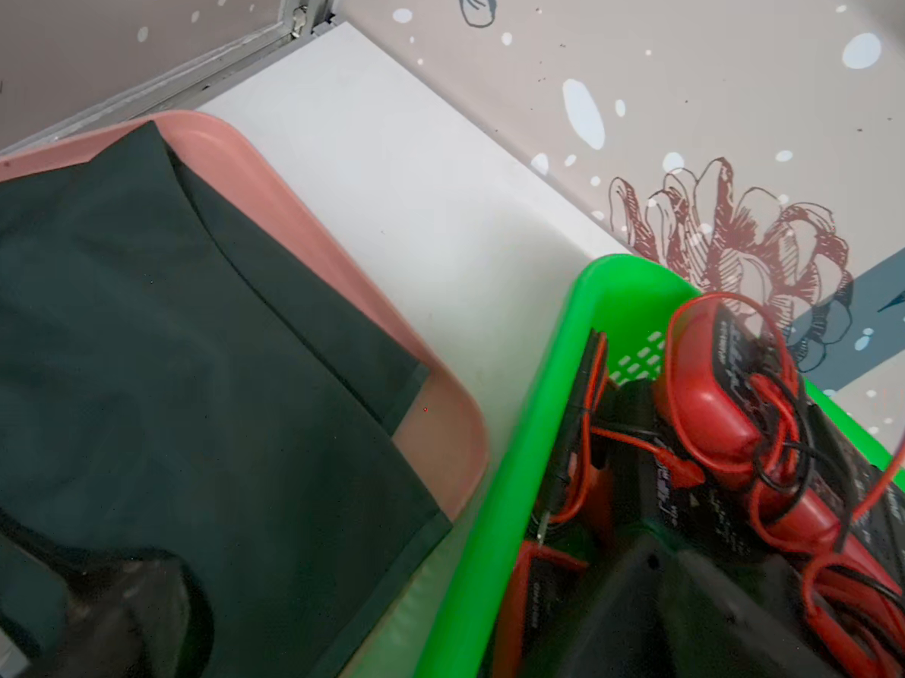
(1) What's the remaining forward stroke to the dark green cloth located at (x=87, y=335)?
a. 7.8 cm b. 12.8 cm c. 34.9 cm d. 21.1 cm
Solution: b
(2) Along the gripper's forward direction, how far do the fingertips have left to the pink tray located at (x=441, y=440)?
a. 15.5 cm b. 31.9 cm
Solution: a
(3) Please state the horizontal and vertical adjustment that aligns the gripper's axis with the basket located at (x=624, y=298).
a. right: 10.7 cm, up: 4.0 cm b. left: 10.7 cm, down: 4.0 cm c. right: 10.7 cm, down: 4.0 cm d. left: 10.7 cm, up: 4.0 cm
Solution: c
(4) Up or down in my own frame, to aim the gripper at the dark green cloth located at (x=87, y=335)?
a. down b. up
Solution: a
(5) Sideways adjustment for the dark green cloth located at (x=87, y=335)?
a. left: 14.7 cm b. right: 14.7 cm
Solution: a
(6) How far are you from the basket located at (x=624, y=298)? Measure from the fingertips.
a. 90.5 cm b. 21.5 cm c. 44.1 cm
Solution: b
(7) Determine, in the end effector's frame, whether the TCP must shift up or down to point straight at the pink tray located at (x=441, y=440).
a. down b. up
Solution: a
